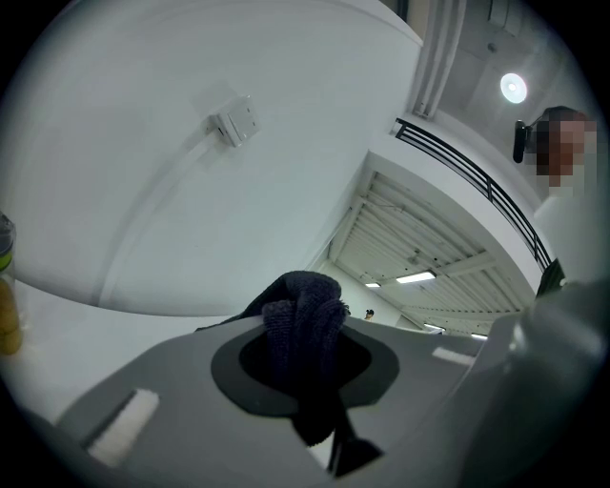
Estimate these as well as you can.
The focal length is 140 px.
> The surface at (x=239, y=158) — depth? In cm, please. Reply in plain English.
Relative to the camera, the surface at (x=239, y=158) sits at a depth of 32.9 centimeters.
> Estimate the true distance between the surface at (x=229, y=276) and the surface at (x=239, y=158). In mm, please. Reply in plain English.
Measured in 3D, the distance from the surface at (x=229, y=276) to the surface at (x=239, y=158) is 477 millimeters.
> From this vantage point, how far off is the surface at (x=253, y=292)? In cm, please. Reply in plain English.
The camera is separated from the surface at (x=253, y=292) by 90.6 centimeters.
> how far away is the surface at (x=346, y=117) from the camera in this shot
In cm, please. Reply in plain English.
Looking through the camera, the surface at (x=346, y=117) is about 59.1 centimeters away.
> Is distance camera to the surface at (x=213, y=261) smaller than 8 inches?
No.
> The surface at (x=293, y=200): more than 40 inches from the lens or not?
No.
